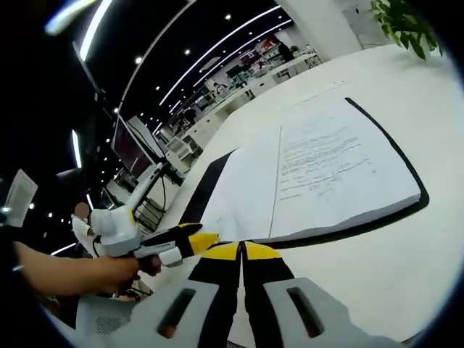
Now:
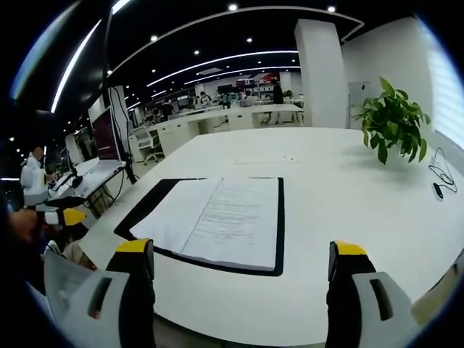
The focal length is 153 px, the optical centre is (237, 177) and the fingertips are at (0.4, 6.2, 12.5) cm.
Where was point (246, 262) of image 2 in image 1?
[385, 201]
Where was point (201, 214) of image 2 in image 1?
[277, 169]
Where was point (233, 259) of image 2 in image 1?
[362, 208]
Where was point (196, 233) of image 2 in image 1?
[283, 195]
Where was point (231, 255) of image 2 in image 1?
[356, 203]
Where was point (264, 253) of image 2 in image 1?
[399, 176]
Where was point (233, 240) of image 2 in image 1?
[343, 180]
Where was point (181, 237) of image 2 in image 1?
[263, 213]
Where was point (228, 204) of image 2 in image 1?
[307, 141]
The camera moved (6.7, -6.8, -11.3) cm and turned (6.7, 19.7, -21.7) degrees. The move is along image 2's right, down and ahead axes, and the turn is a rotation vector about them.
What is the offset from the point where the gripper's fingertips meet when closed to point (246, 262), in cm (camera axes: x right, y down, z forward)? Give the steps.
Match in image 1: (385, 201)
Lens distortion: too large to triangulate
Depth ≈ 23.9 cm
Right of the camera ≈ 1.5 cm
Down from the camera ≈ 14.8 cm
From the fingertips = (right, down, depth) − fingertips = (1.5, 14.8, 23.9) − (0.4, 6.2, 12.5) = (1.1, 8.6, 11.4) cm
Would the fingertips close on that exact spot? no
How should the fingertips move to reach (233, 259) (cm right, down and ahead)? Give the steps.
Match in image 1: (362, 208)
Lens distortion: too large to triangulate
Depth ≈ 24.9 cm
Right of the camera ≈ -0.9 cm
Down from the camera ≈ 14.7 cm
From the fingertips = (right, down, depth) − fingertips = (-0.9, 14.7, 24.9) − (0.4, 6.2, 12.5) = (-1.3, 8.5, 12.4) cm
Would the fingertips close on that exact spot? no
